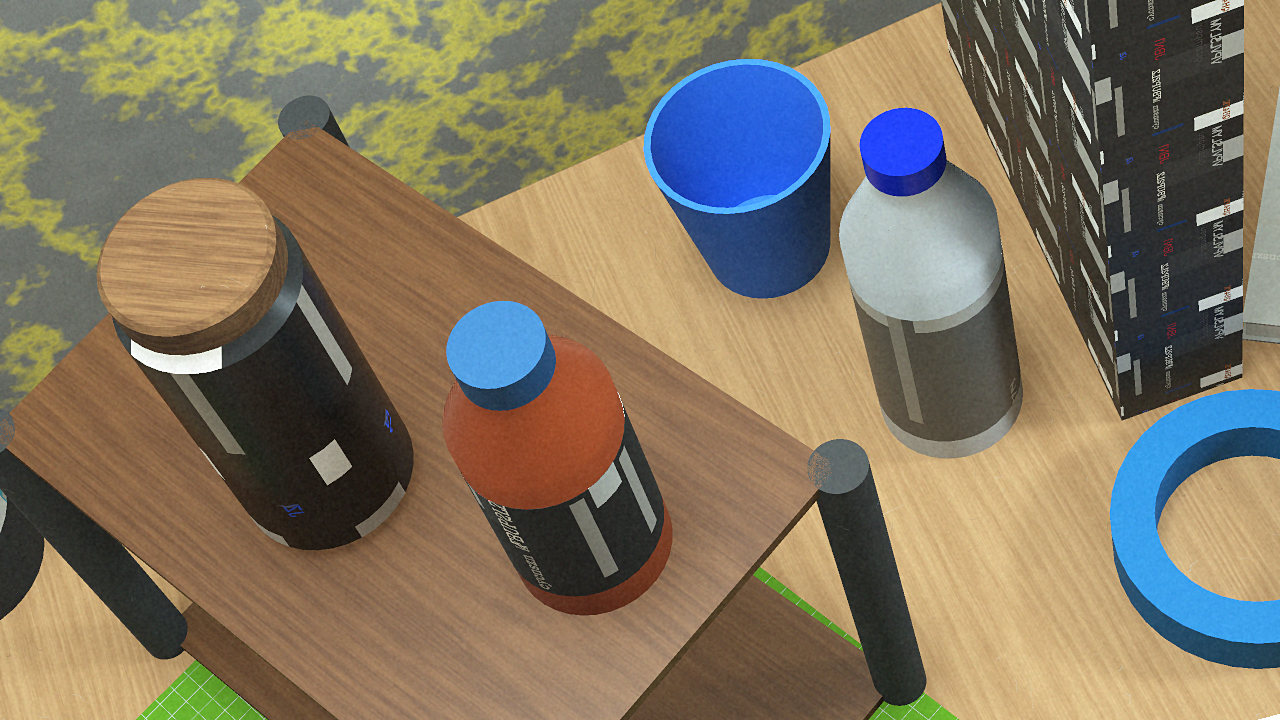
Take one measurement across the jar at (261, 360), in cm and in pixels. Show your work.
Real span ≈ 6.0 cm
Edge pixels: (178, 419), (336, 309)
Span in the image = √((336 − 178)² + (419 − 309)²) = 193 px
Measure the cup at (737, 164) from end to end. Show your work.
Real span ≈ 10.2 cm
Edge pixels: (737, 60), (737, 292)
Span in the image = 292 − 60 = 232 px
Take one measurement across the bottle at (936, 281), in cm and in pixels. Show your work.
Real span ≈ 5.9 cm
Edge pixels: (852, 295), (1005, 270)
Span in the image = √((1005 − 852)² + (295 − 270)²) = 155 px
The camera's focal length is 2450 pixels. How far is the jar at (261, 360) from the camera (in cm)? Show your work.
Depth = focal length × real span ÷ span in the image = 2450 × 6.0 ÷ 193 = 76.2 cm
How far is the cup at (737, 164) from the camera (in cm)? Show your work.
Depth = focal length × real span ÷ span in the image = 2450 × 10.2 ÷ 232 = 107.7 cm
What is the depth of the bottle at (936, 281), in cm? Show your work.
Depth = focal length × real span ÷ span in the image = 2450 × 5.9 ÷ 155 = 93.3 cm
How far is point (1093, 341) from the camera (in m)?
1.011
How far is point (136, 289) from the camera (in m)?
0.734
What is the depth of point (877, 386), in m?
1.005
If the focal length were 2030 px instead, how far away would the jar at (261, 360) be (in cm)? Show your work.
Depth = focal length × real span ÷ span in the image = 2030 × 6.0 ÷ 193 = 63.1 cm
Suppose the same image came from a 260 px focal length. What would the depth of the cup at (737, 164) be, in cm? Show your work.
Depth = focal length × real span ÷ span in the image = 260 × 10.2 ÷ 232 = 11.4 cm
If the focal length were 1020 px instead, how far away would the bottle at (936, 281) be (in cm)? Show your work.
Depth = focal length × real span ÷ span in the image = 1020 × 5.9 ÷ 155 = 38.8 cm
